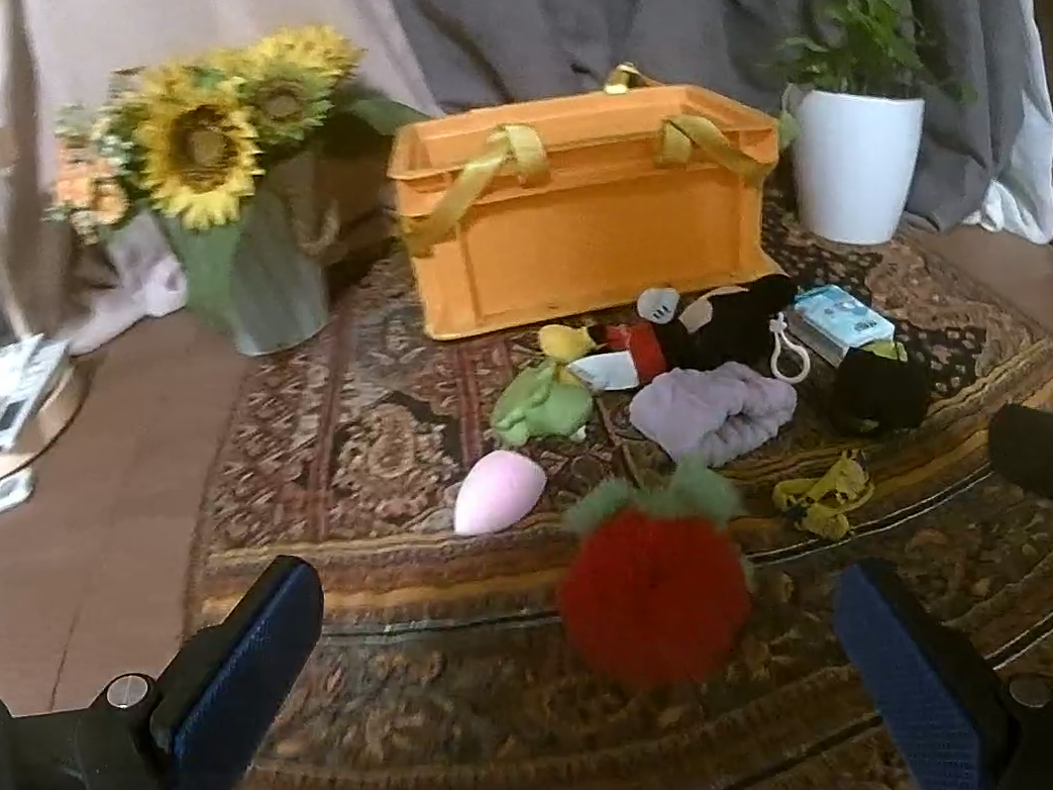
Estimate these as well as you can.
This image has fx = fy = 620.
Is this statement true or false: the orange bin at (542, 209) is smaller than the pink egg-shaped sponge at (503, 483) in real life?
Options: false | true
false
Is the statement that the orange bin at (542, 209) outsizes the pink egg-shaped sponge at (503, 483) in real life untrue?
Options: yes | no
no
